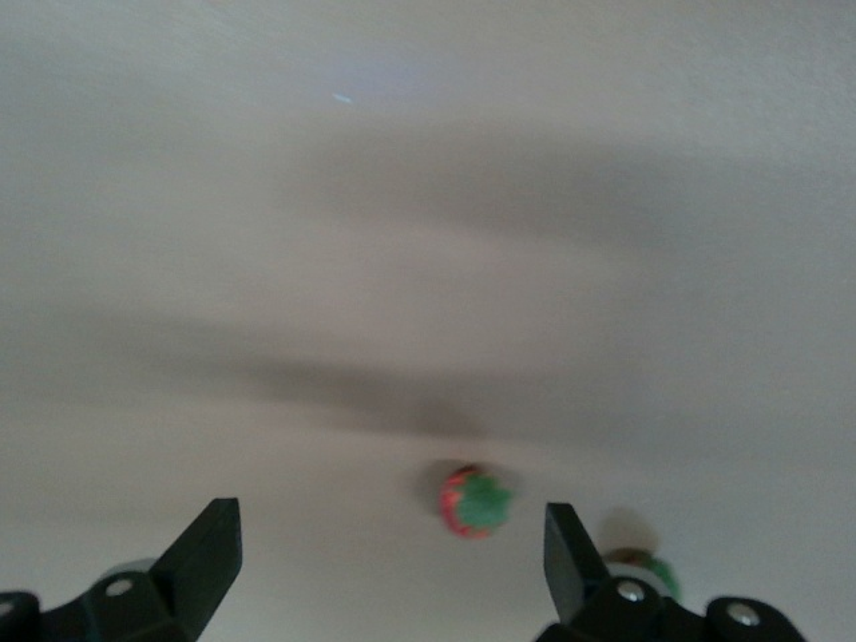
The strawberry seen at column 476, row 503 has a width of three centimetres.
